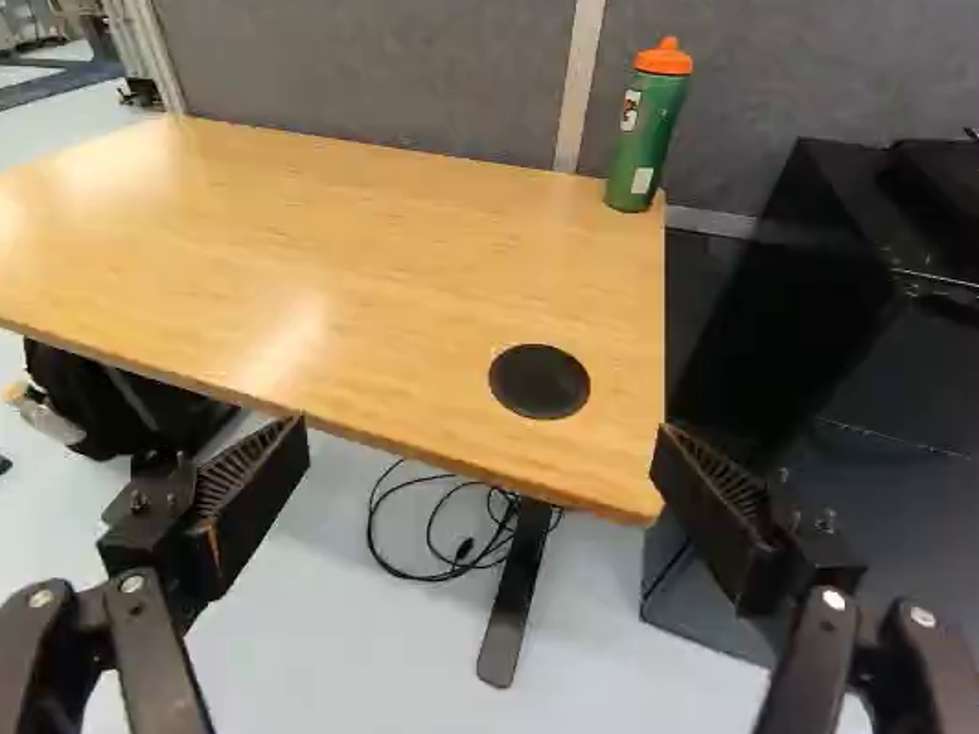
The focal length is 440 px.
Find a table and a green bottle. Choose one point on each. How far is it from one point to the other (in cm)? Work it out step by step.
Table: at (370, 304), depth ≈ 49.5 cm
Green bottle: at (646, 135), depth ≈ 59.3 cm
Gap in the image plane ≈ 42.2 cm
Depth gap = 59.3 − 49.5 = 9.8 cm
Total distance = √(gap in the image plane² + depth gap²) = √(42.2² + 9.8²) = 43.3 cm
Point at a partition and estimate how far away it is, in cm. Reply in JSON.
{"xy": [356, 10], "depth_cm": 73.3}
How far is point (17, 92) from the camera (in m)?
3.53
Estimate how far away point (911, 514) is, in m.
0.48
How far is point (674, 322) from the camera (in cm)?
93.8
